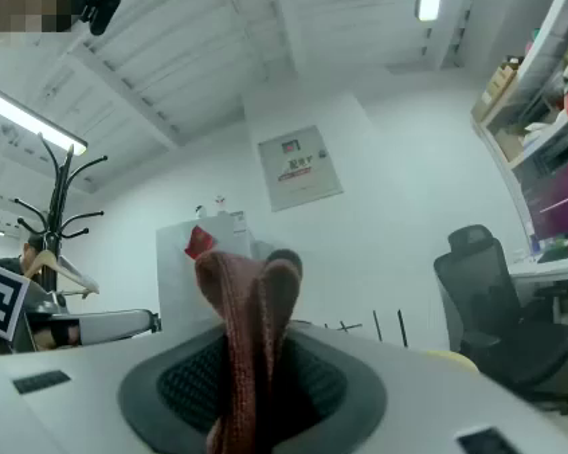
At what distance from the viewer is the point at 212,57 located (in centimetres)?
127.1

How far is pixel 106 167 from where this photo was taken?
195.5 cm

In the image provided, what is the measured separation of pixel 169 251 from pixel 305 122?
1282 mm

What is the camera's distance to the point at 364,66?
1670mm

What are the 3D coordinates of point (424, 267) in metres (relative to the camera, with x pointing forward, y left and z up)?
(1.069, -0.822, -0.241)

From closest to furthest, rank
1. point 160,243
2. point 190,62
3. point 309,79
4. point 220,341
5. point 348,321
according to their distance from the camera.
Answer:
point 220,341
point 160,243
point 348,321
point 190,62
point 309,79

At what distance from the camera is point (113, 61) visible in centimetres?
95.3

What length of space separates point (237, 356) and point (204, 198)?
5.814 ft

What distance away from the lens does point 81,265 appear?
184.8 cm

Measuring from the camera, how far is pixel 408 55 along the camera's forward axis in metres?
1.57

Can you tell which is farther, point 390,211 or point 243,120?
point 243,120

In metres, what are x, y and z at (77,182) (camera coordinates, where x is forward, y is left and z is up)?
(1.881, 2.802, 0.593)

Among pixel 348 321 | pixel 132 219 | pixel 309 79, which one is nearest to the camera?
pixel 348 321

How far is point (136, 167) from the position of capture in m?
2.00

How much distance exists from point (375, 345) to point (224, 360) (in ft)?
0.21

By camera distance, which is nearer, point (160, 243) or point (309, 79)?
point (160, 243)

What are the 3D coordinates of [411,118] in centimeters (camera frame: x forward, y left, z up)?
(149.4, -112.7, 90.9)

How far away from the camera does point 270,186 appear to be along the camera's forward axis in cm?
135.6

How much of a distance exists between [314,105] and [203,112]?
1143 millimetres

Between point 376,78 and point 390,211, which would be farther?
point 376,78

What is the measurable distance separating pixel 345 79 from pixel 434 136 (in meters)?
0.97

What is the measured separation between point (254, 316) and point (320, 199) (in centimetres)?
122.6

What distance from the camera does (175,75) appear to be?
1.31 meters
